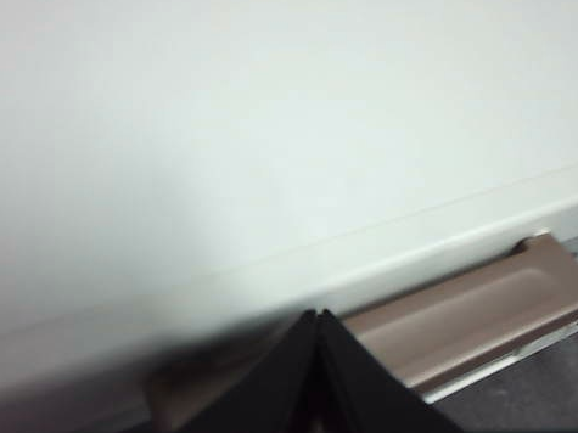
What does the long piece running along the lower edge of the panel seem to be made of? Plastic or painted metal
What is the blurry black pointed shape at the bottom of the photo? Probably part of the gripper
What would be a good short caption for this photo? A close, tilted view of a smooth white panel with a brown bar along its lower edge.
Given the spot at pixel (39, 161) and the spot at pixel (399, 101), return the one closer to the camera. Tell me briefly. I'd say the spot at pixel (39, 161).
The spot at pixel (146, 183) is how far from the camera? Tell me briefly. The depth is 150 mm.
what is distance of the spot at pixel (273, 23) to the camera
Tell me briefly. Roughly 211 mm.
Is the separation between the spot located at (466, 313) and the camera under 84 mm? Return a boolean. False
